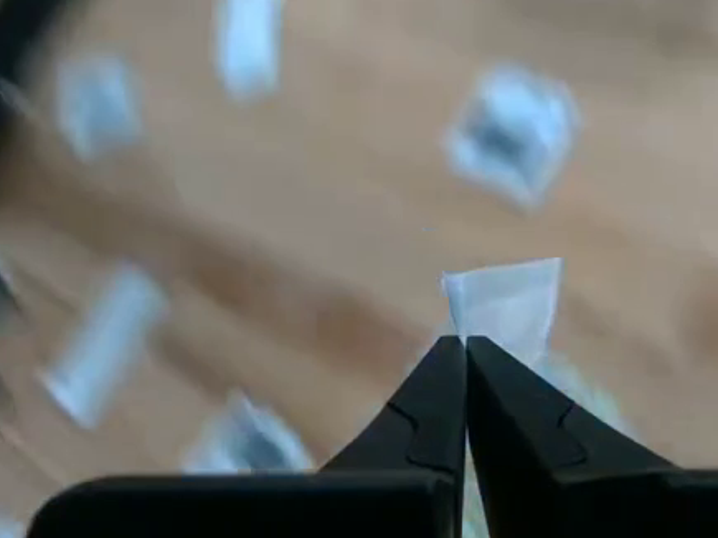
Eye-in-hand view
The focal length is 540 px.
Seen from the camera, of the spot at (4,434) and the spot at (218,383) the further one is the spot at (4,434).
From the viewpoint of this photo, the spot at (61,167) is 38.9 cm away.
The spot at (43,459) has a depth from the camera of 33.4 cm.
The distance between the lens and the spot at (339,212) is 29.6 cm.
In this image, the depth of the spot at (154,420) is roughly 31.1 cm.
